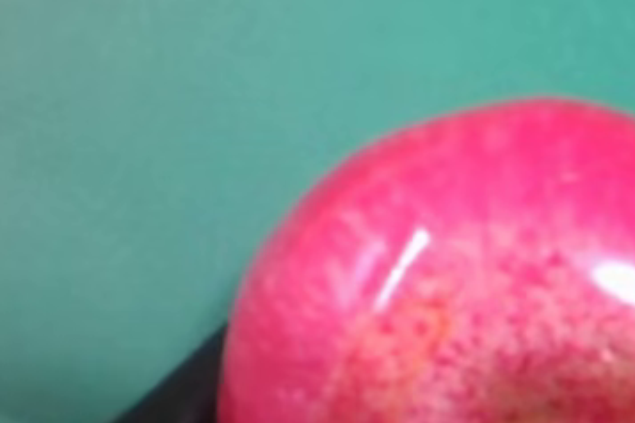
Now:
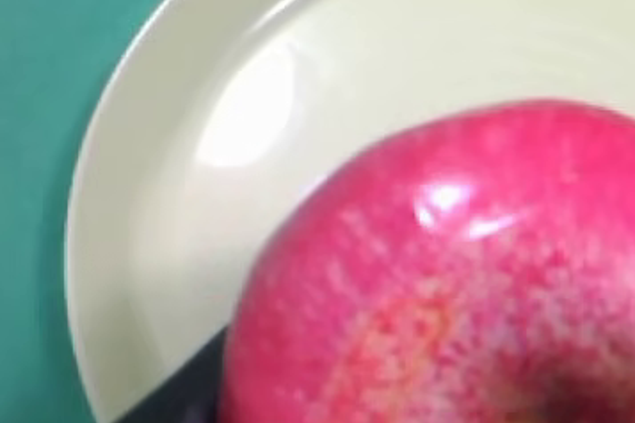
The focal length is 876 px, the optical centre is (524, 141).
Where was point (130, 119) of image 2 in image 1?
out of view
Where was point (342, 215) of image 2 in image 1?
moved
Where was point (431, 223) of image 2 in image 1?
moved
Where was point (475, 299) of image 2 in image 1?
moved
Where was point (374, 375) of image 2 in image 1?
moved
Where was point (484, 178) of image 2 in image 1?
moved
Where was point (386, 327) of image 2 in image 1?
moved
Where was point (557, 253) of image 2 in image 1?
moved
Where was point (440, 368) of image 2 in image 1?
moved
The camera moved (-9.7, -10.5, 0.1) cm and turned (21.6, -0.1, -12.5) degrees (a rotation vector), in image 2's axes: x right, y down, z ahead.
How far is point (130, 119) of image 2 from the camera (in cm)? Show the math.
Same point in image 1: out of view, so can't triangulate
Depth by eye ≈ 20.1 cm
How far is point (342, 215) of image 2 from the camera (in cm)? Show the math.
Same point in image 1: it moved, so can't triangulate
Depth by eye ≈ 8.5 cm
